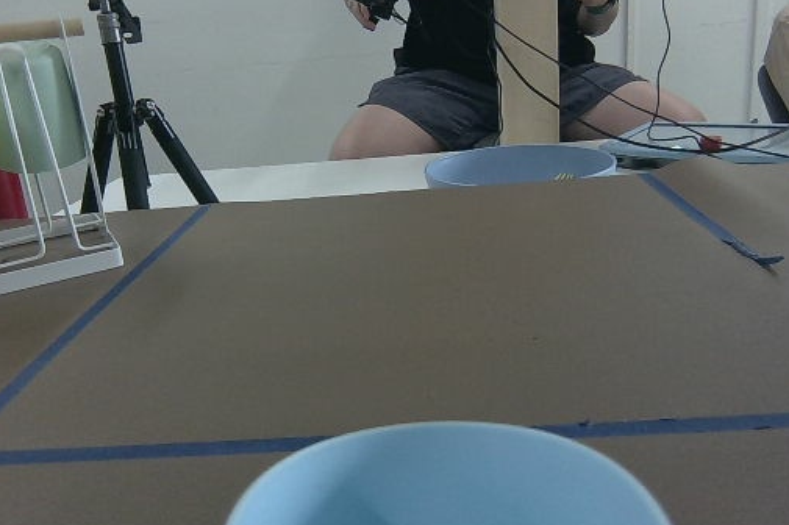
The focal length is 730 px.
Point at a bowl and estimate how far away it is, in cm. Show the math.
Position in the image: (511, 164)
Opposite edges: (425, 170), (615, 158)
Span in pixels = √((615 - 425)² + (170 - 158)²) = 190 px
True span ≈ 19.7 cm
Depth = focal length × true span / span in pixels = 730 × 19.7 / 190 = 75.7 cm
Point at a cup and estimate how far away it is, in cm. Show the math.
Position in the image: (25, 75)
Opposite edges: (22, 42), (40, 170)
Span in pixels = √((40 - 22)² + (170 - 42)²) = 129 px
True span ≈ 9.1 cm
Depth = focal length × true span / span in pixels = 730 × 9.1 / 129 = 51.5 cm
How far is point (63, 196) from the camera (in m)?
0.542
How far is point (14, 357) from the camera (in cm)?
39.4
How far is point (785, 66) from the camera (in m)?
1.542
